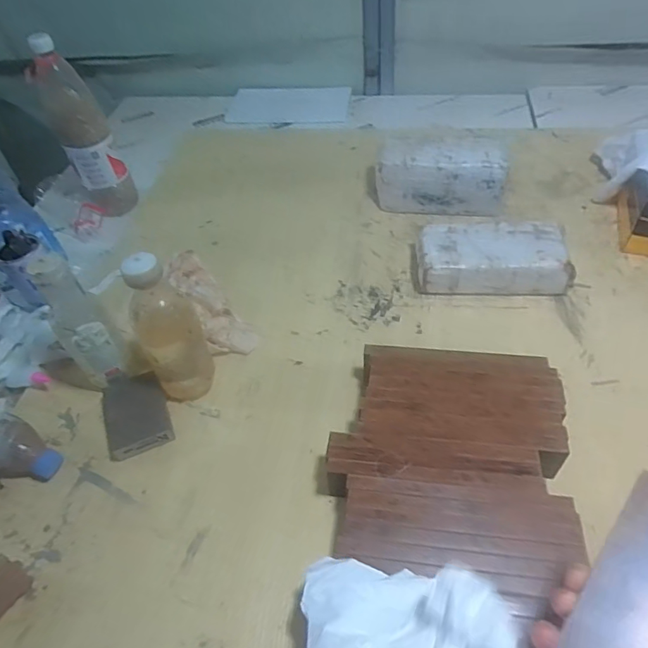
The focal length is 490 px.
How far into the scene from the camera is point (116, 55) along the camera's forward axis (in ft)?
4.268

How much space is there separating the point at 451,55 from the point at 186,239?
77.0 cm

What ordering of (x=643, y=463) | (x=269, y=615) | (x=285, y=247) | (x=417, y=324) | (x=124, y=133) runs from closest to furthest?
1. (x=269, y=615)
2. (x=643, y=463)
3. (x=417, y=324)
4. (x=285, y=247)
5. (x=124, y=133)

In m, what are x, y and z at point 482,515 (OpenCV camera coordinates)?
(0.150, 0.182, 0.468)

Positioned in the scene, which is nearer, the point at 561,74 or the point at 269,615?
the point at 269,615

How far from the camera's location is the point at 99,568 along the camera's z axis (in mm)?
519

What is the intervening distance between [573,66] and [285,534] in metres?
1.188

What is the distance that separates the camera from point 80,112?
2.628ft

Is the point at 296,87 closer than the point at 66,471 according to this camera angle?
No

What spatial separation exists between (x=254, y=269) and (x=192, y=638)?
50.4cm

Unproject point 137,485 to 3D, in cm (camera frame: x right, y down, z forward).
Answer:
(-21.7, 18.8, 57.5)

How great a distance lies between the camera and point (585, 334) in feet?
2.186

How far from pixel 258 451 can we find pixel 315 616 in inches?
8.52

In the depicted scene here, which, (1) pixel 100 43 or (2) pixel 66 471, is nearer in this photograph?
(2) pixel 66 471

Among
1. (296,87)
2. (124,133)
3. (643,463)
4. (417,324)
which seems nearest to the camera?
(643,463)

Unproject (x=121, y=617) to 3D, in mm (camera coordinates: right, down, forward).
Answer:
(-197, 286, 481)

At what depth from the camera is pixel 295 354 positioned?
683mm

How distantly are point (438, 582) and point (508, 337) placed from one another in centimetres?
38.9

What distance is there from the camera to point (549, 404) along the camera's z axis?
538 millimetres

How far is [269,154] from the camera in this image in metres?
1.035

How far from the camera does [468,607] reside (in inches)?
13.32

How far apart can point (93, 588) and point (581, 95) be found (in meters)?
1.294

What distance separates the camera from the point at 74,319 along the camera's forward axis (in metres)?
0.608
